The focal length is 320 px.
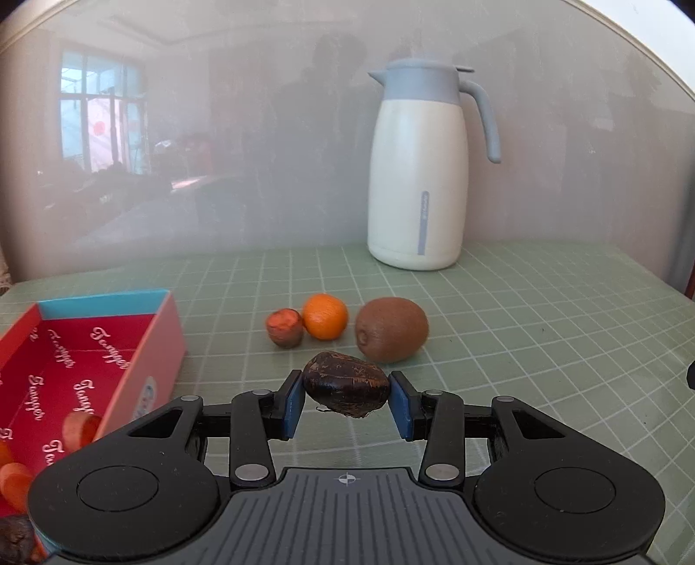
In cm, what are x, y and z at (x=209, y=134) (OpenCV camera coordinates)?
(-20.0, -24.1, 39.7)

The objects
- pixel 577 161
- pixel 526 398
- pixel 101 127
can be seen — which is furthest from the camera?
pixel 577 161

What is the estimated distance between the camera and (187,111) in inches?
14.76

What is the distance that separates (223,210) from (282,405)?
426 mm

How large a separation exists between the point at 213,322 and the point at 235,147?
0.27m

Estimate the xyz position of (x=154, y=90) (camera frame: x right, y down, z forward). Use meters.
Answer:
(-0.288, -0.315, 0.347)

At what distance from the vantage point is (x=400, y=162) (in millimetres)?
350

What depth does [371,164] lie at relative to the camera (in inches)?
15.04

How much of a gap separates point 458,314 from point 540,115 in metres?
0.43

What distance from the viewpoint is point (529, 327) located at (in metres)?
0.29

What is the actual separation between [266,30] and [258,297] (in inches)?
15.13

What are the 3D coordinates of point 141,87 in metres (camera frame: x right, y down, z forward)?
(-0.312, -0.323, 0.340)

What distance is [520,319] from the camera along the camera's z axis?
303mm

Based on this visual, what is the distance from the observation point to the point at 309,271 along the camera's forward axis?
1.315 ft

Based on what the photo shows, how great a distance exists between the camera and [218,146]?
40.8 cm

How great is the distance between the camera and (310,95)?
394 mm

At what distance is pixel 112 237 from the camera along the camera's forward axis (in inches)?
17.16

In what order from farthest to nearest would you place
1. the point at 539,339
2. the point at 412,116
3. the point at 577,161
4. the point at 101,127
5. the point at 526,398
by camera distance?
the point at 577,161
the point at 101,127
the point at 412,116
the point at 539,339
the point at 526,398

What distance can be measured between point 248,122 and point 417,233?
11.21 inches

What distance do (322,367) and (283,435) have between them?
4.2cm

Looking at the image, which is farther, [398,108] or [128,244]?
[128,244]

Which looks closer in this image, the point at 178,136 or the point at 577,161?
the point at 178,136

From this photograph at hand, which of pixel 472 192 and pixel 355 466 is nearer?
pixel 355 466
